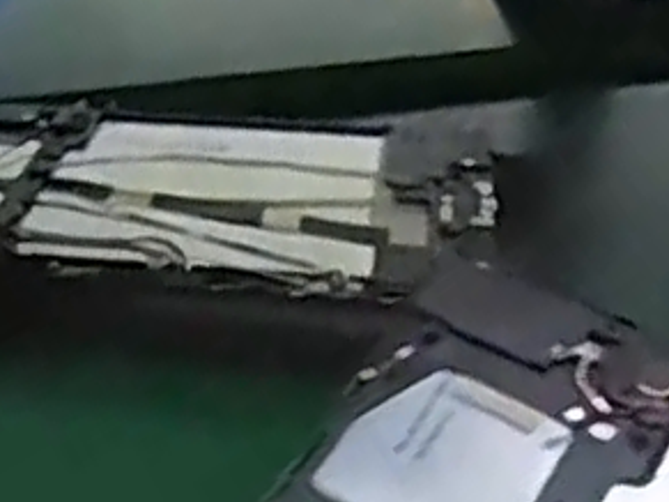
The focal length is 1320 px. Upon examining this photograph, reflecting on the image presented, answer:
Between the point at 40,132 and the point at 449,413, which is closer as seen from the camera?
the point at 449,413

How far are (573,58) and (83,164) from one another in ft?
1.11

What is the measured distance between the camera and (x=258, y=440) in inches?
16.57

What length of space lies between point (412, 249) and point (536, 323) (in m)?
0.18

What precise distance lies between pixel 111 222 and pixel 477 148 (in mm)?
159

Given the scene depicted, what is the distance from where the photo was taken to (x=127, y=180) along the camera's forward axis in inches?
21.25

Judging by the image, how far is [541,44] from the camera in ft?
2.55

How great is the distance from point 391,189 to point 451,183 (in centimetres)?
2.4

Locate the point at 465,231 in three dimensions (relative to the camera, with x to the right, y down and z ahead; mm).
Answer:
(49, -7, 500)

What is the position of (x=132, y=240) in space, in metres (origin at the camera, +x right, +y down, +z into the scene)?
(-0.075, -0.004, 0.486)

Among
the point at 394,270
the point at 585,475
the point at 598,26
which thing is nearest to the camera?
the point at 585,475

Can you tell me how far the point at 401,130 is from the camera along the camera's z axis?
1.901 feet

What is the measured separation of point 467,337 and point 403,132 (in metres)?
0.29

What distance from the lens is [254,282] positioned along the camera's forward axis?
460 mm

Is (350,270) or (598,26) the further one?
(598,26)

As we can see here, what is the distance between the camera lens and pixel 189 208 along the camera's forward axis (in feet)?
1.67

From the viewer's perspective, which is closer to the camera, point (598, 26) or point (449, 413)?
point (449, 413)

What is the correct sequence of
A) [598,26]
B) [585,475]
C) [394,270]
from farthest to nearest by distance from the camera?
[598,26] > [394,270] > [585,475]

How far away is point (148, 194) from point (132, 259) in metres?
0.06

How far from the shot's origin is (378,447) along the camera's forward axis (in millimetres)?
284

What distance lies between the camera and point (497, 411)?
0.29 m

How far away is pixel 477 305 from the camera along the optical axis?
1.006 ft

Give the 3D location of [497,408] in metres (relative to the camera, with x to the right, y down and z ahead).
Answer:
(0.035, 0.034, 0.291)
